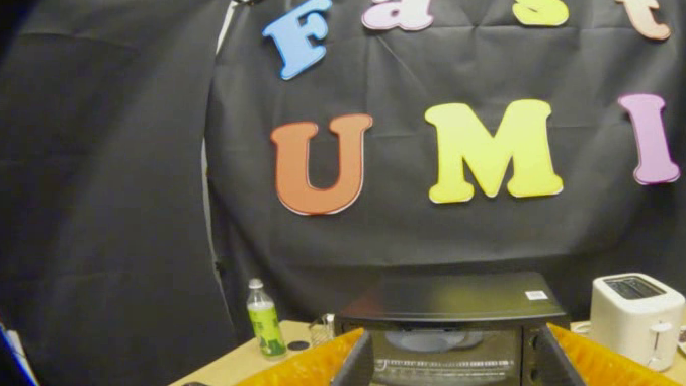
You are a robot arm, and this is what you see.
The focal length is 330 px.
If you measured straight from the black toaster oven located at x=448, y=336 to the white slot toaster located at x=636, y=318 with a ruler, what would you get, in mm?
283 mm.
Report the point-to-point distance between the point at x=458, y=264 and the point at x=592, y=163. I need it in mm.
467 mm.
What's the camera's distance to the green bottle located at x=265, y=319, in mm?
632 mm.
